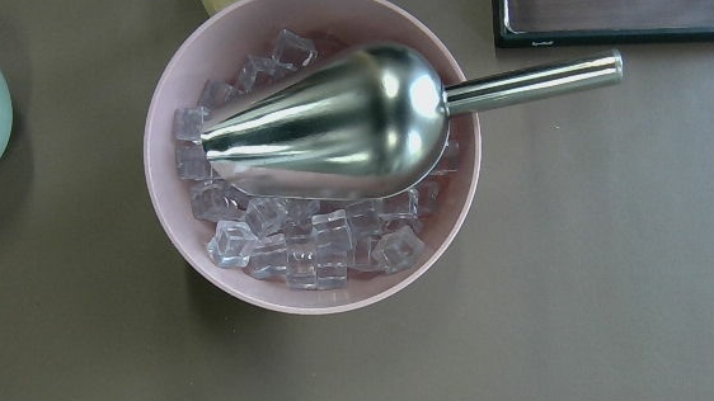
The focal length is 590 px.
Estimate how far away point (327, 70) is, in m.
0.342
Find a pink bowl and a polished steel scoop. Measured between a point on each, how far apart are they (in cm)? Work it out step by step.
Pink bowl: at (243, 28), depth ≈ 37.3 cm
Polished steel scoop: at (353, 128), depth ≈ 33.6 cm
Gap in the image plane ≈ 10.0 cm
Depth gap = 37.3 - 33.6 = 3.7 cm
Distance = sqrt(gap in the image plane^2 + depth gap^2) = sqrt(10.0^2 + 3.7^2) = 10.7 cm
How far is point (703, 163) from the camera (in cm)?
44.3
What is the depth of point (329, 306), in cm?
34.5
